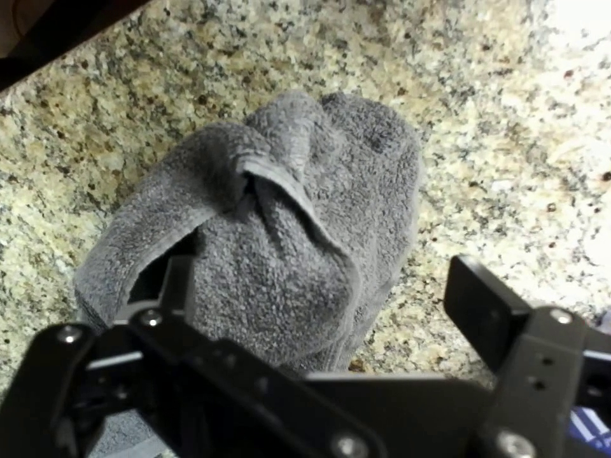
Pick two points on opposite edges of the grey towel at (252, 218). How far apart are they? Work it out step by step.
Actual size ≈ 17.8 cm
Opposite edges: (134, 193), (406, 251)
Apparent size = √((406 - 134)² + (251 - 193)²) = 278 px
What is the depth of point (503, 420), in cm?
7.4
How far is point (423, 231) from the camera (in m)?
0.34
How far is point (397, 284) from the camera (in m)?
0.36
